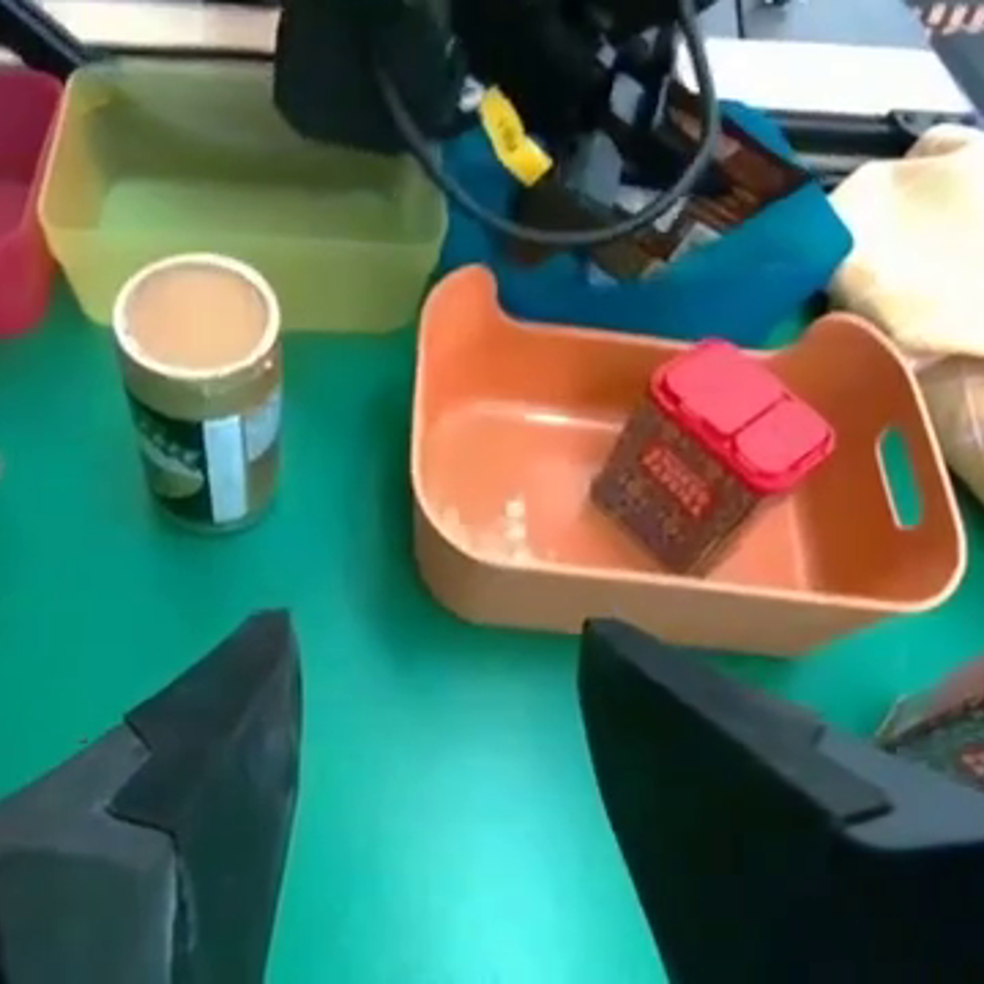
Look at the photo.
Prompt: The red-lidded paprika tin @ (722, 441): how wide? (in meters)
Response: 0.059

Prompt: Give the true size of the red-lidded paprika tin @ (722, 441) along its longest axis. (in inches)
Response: 3.5

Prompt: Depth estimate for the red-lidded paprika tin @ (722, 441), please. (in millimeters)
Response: 333

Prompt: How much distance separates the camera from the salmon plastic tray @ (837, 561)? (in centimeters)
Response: 38.2

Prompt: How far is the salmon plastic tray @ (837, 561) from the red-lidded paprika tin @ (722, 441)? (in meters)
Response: 0.099

